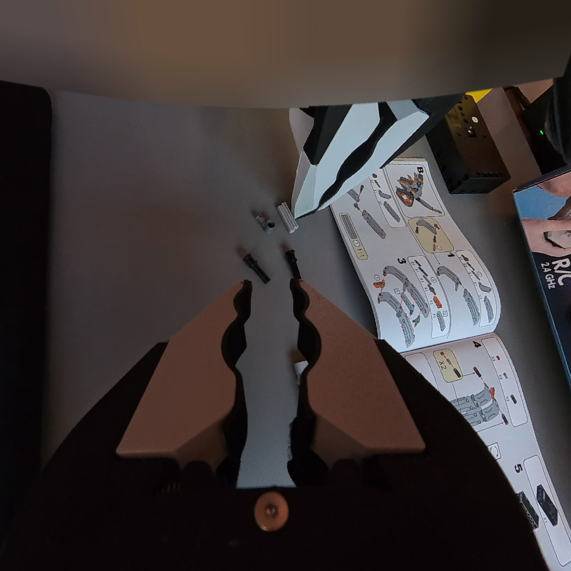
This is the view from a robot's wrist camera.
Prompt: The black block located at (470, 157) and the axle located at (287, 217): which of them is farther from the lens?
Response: black block

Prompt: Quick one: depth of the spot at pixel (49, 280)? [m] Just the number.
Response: 0.167

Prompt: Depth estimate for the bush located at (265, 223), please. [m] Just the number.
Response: 0.218

